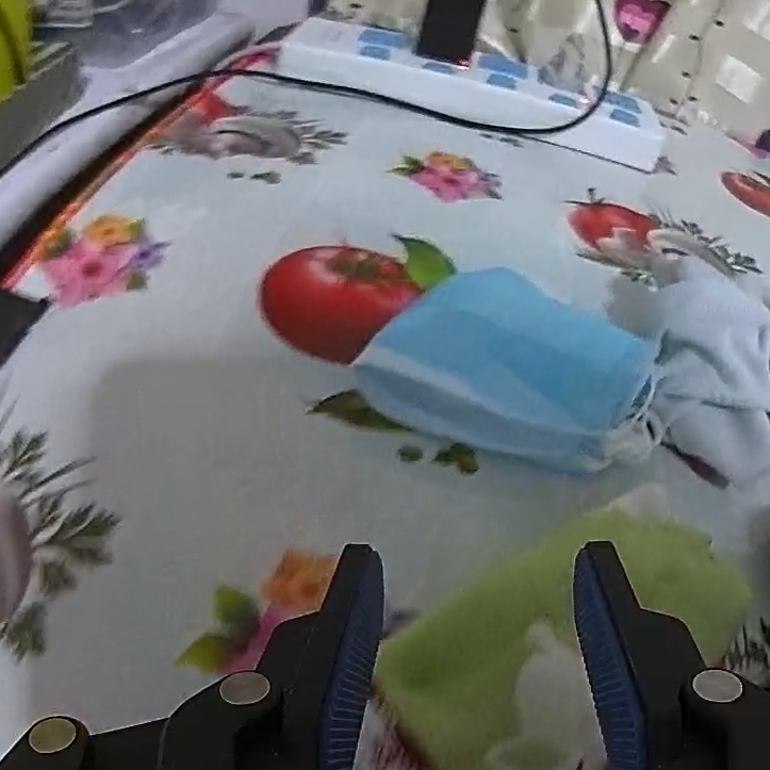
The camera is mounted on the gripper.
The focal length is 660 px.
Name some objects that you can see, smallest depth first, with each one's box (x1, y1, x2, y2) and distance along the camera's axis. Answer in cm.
- blue face mask: [353, 268, 657, 472]; 20.6 cm
- white power strip: [277, 17, 666, 173]; 38.0 cm

